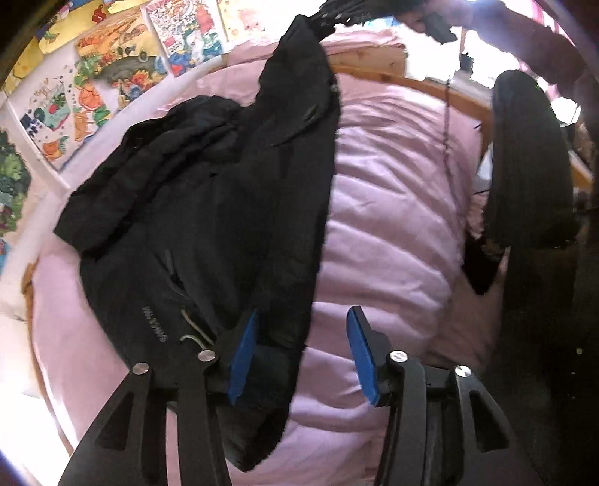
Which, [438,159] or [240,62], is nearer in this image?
[438,159]

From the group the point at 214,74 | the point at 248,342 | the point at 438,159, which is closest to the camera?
the point at 248,342

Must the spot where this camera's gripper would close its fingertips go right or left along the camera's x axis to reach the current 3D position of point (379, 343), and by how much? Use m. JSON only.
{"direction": "right", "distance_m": 0.033}

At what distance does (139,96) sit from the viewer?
1.666 ft

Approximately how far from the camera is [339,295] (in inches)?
8.22

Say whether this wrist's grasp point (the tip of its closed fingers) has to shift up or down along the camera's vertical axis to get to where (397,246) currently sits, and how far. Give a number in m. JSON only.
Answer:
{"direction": "up", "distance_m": 0.041}

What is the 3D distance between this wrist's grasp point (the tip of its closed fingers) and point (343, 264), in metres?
0.098

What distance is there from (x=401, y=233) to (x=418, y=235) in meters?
0.023

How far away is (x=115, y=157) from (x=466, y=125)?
800 millimetres

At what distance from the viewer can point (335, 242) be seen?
0.224 metres

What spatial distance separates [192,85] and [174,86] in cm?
9.2

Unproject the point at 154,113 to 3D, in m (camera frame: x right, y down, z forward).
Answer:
(-0.480, -0.459, 0.542)

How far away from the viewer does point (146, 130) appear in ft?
1.290

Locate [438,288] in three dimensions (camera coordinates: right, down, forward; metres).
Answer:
(0.154, 0.041, 0.219)

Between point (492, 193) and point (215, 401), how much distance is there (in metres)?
0.517

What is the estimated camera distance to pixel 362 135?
0.326 metres

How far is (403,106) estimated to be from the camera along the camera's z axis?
13.41 inches

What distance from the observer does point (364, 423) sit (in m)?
0.161

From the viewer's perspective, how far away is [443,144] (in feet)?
0.989

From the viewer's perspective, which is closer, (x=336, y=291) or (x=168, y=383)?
(x=168, y=383)

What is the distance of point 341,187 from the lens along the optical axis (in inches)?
10.52

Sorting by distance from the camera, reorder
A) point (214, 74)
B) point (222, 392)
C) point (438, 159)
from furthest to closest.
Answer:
point (214, 74), point (438, 159), point (222, 392)

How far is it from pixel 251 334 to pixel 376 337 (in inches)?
2.19

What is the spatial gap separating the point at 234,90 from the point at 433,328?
69.6cm

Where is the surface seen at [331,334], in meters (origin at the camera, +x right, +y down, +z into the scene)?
(0.028, 0.073, 0.195)

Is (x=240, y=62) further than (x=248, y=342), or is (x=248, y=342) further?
(x=240, y=62)

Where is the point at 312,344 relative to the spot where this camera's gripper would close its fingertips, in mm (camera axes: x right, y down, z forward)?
(11, 45, 56)
